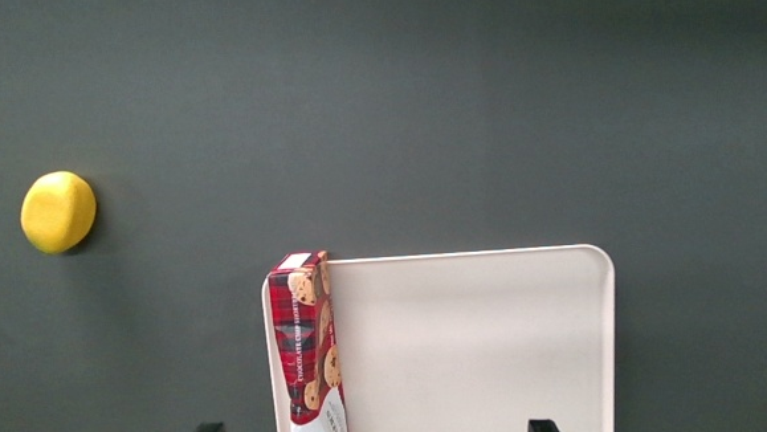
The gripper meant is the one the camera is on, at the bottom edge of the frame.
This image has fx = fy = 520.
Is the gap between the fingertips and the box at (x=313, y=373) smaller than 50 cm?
yes

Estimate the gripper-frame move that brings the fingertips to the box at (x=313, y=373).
7.4 cm left, 9.7 cm down and 28.2 cm forward

